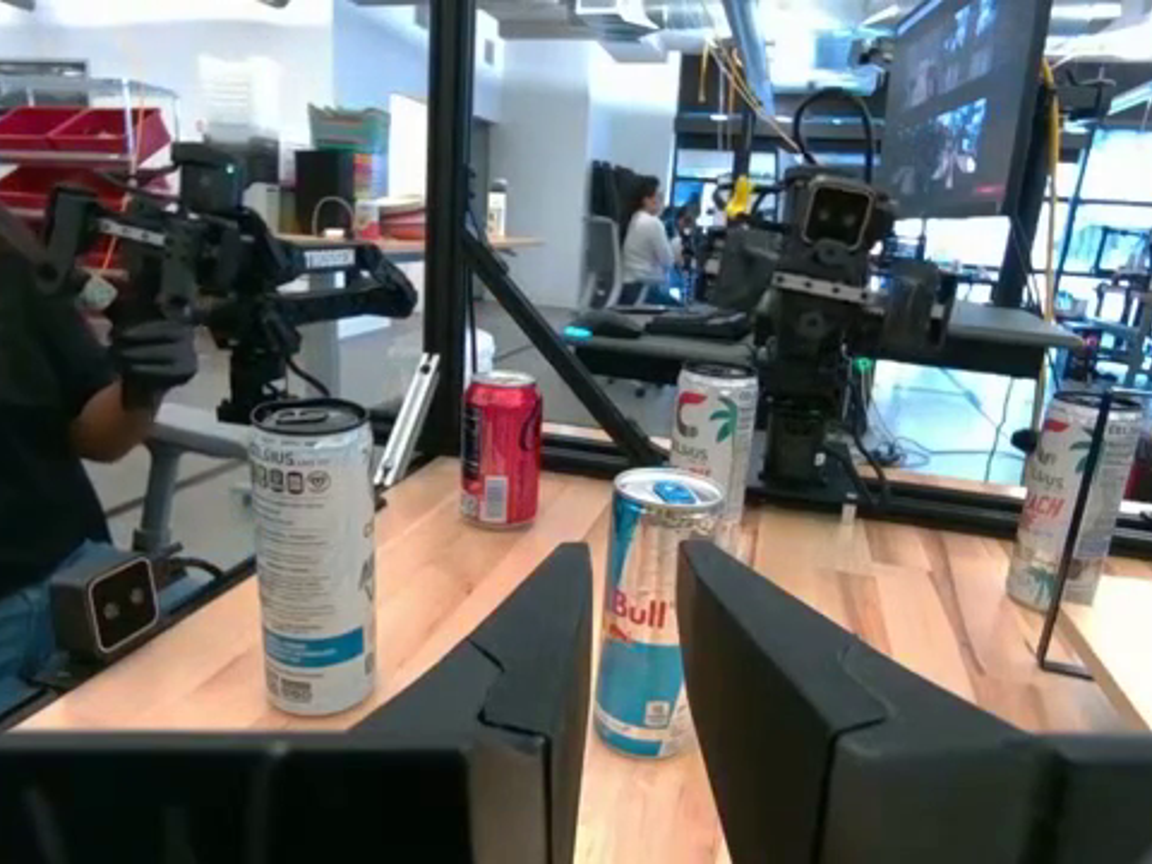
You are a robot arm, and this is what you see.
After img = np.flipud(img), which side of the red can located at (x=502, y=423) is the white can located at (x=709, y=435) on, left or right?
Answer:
Right
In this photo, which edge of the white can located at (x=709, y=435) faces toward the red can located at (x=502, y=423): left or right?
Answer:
Left
